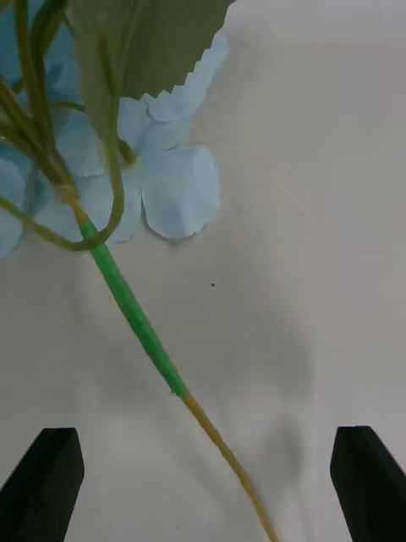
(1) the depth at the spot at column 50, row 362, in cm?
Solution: Estimated at 11.6 cm.
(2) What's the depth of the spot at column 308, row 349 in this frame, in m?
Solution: Approximately 0.118 m.
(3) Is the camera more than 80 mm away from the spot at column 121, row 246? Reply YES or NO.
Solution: YES.
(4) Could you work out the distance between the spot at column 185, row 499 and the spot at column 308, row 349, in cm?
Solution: Estimated: 7.0 cm.
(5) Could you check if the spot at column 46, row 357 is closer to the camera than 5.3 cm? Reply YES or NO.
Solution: NO.
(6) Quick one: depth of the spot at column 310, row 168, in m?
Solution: Estimated at 0.116 m.
